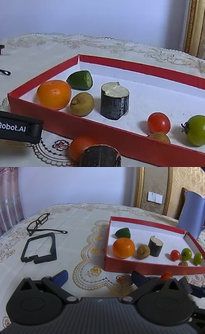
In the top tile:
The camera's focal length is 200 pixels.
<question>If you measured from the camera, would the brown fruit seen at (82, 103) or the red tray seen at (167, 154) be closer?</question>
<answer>red tray</answer>
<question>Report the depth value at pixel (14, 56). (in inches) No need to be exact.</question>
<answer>20</answer>
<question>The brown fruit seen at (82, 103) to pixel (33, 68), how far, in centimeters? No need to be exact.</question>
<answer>22</answer>
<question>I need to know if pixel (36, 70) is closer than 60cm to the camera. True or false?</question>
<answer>True</answer>
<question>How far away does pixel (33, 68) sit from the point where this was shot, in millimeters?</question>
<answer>403</answer>
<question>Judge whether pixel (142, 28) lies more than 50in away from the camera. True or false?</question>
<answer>False</answer>
